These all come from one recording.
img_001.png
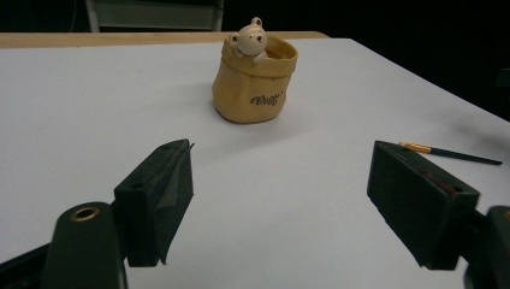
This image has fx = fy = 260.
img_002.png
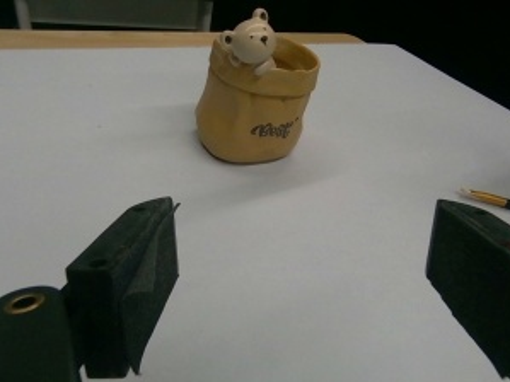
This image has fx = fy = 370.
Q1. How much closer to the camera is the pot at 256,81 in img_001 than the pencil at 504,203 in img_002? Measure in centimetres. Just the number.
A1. 7.0

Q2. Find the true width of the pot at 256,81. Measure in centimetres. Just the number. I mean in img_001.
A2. 7.4

